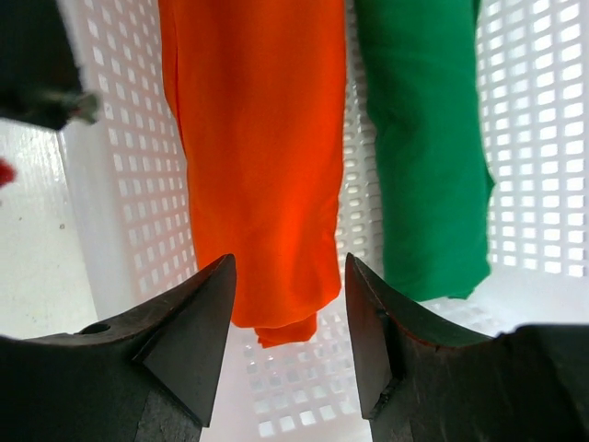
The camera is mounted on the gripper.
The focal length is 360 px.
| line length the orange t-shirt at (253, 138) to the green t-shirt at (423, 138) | 3.1 inches. |
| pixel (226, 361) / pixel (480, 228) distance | 7.2 inches. |
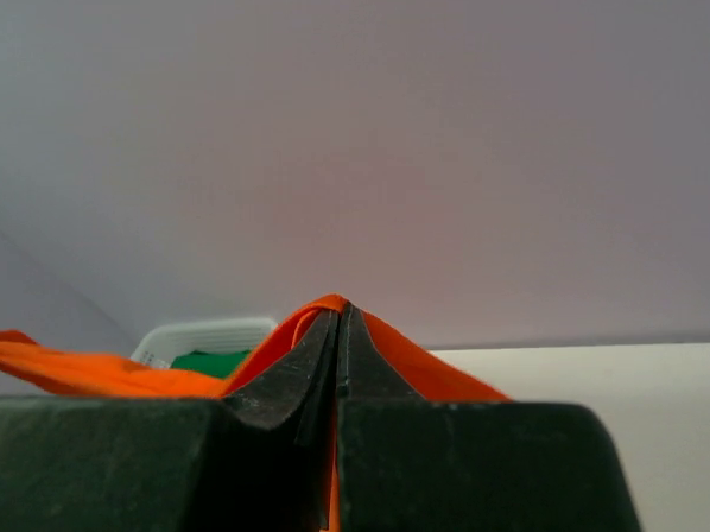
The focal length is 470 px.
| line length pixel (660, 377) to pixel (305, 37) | 24.7 inches. |
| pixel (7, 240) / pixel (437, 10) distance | 33.9 inches. |
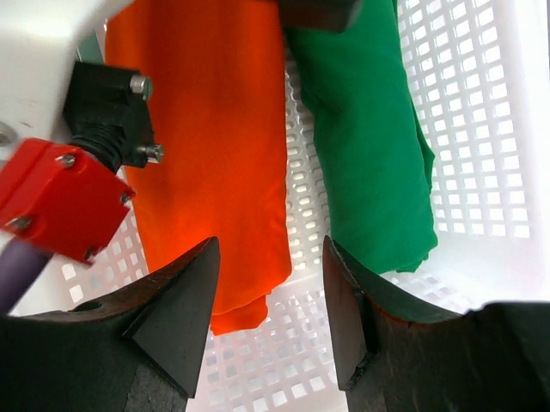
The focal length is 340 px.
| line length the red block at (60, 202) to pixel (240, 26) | 5.3 inches. |
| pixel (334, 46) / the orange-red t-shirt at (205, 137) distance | 3.3 inches. |
